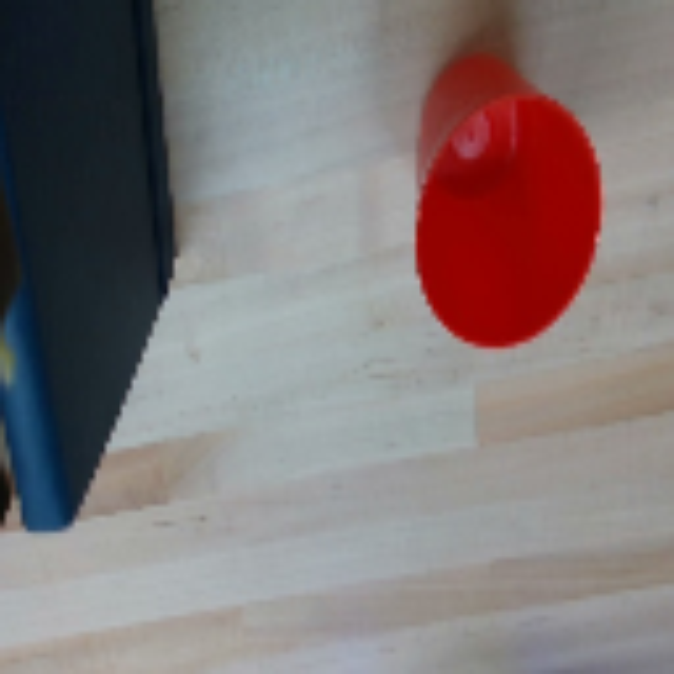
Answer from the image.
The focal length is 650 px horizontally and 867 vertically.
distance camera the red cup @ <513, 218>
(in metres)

0.337 m from the camera.

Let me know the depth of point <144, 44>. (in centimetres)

The depth is 30.4 cm.

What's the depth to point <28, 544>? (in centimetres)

43.5 cm or so.

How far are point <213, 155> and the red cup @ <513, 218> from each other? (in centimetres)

I get 16.0 cm.

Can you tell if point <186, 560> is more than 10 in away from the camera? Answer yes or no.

Yes.

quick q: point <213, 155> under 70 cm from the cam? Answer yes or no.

Yes.

